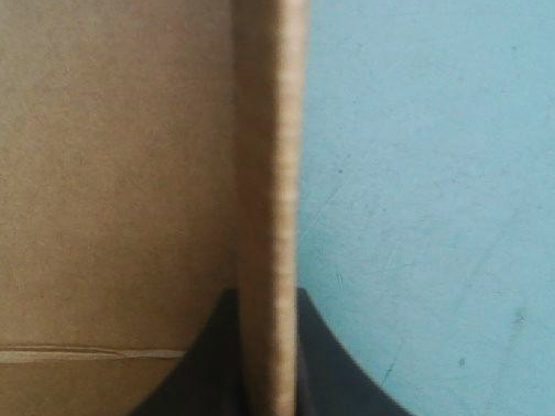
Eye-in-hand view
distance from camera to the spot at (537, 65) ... 30.3 cm
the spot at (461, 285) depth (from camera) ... 29.4 cm
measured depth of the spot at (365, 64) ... 29.8 cm
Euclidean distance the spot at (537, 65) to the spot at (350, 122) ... 10.7 cm
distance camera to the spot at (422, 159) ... 29.7 cm
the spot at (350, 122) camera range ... 29.6 cm
